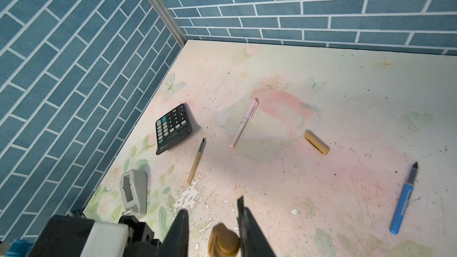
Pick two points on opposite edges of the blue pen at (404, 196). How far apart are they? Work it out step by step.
Actual span ≈ 12.6 cm
Opposite edges: (393, 234), (416, 161)
Apparent span = √((416 − 393)² + (234 − 161)²) = 77 px
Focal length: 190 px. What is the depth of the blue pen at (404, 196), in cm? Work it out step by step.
Depth = focal length × actual span / apparent span = 190 × 12.6 / 77 = 31.1 cm
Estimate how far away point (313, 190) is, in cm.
37.9
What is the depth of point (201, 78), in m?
0.662
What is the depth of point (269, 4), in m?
0.497
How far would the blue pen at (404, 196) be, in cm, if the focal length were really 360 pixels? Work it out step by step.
Depth = focal length × actual span / apparent span = 360 × 12.6 / 77 = 58.9 cm
